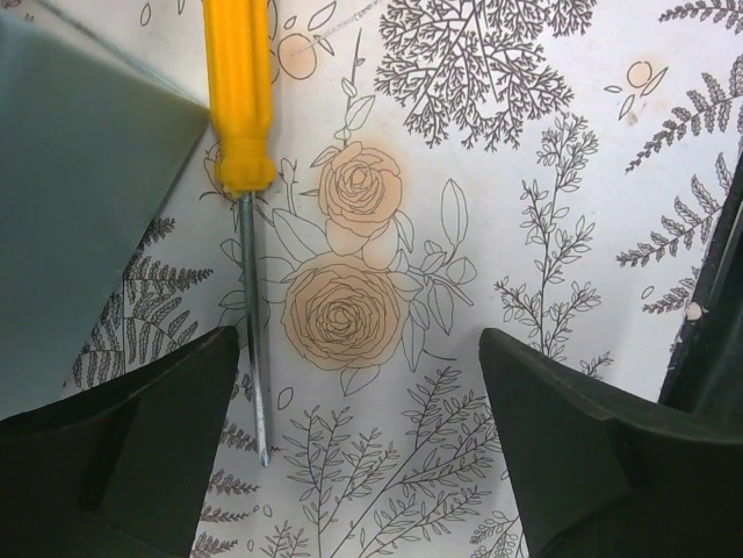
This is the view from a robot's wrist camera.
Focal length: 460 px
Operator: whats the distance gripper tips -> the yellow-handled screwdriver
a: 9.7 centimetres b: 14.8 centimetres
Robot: a
